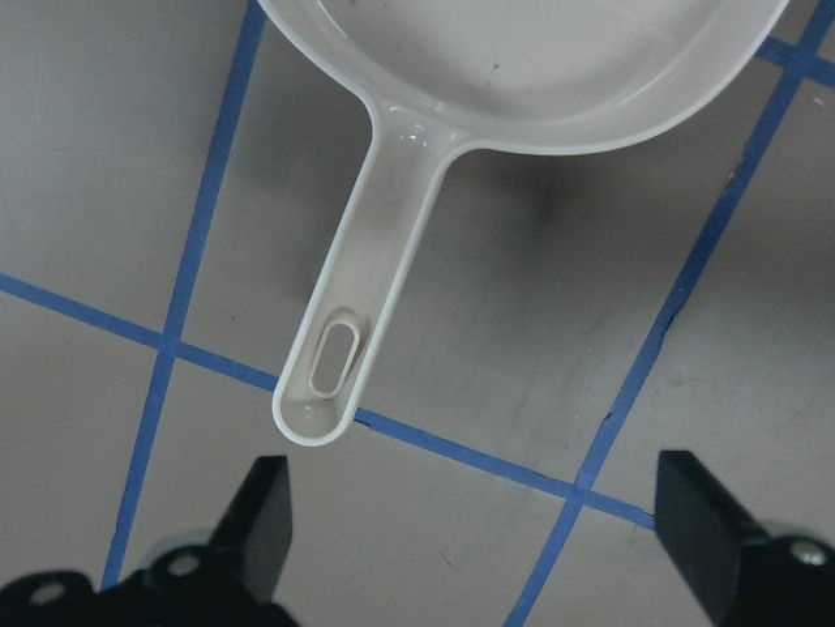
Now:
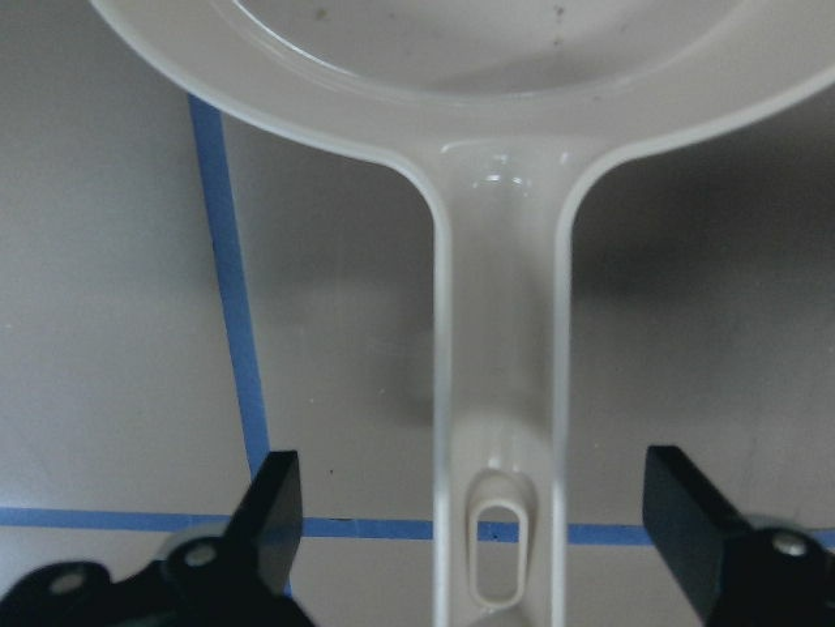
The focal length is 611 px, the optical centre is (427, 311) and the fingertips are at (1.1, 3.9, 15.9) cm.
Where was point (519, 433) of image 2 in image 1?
[372, 291]
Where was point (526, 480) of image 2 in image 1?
[367, 320]
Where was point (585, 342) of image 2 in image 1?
[440, 288]
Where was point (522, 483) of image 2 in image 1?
[363, 321]
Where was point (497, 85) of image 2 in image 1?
[443, 93]
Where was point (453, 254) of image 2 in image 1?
[372, 170]
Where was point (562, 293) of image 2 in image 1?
[425, 211]
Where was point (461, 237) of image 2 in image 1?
[381, 163]
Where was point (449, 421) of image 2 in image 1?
[335, 260]
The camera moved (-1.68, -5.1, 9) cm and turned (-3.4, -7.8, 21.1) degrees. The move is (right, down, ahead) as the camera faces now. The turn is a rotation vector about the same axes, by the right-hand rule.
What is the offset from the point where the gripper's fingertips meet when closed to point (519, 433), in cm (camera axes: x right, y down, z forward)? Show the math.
Same point in image 1: (372, 291)
Lens distortion: small
Corrected for the turn = (372, 291) rotated by (3.4, 7.8, -21.1) degrees = (443, 261)
Parallax in y = 261 - 433 = -172 px
Pixels from centre = 261 - 311 = -50 px
Depth = (focal length * move down - pixels from centre * move ahead) / parallax = (611 * (-5.1) - (-50) * 9) / (-172) = (-3116.1 - (-450)) / (-172) = -2666.1 / (-172) = 15.5 cm
Right of the camera = (x - centre x) * depth / focal length = (519 - 427) * 15.5 / 611 = 2.3 cm
Down from the camera = (y - centre y) * depth / focal length = (433 - 311) * 15.5 / 611 = 3.1 cm
From the fingertips = (right, down, depth) - fingertips = (2.3, 3.1, 15.5) - (1.1, 3.9, 15.9) = (1.2, -0.8, -0.4) cm
If I closed now, would that point be between the fingertips? yes
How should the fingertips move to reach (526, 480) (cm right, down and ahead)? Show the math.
Same point in image 1: (367, 320)
Lens distortion: small
Corrected for the turn = (367, 320) rotated by (3.4, 7.8, -21.1) degrees = (449, 290)
Parallax in y = 290 - 480 = -190 px
Pixels from centre = 290 - 311 = -21 px
Depth = (focal length * move down - pixels from centre * move ahead) / parallax = (611 * (-5.1) - (-21) * 9) / (-190) = (-3116.1 - (-189)) / (-190) = -2927.1 / (-190) = 15.4 cm
Right of the camera = (x - centre x) * depth / focal length = (526 - 427) * 15.4 / 611 = 2.5 cm
Down from the camera = (y - centre y) * depth / focal length = (480 - 311) * 15.4 / 611 = 4.3 cm
From the fingertips = (right, down, depth) - fingertips = (2.5, 4.3, 15.4) - (1.1, 3.9, 15.9) = (1.4, 0.4, -0.5) cm
If I closed now, would that point be between the fingertips? yes
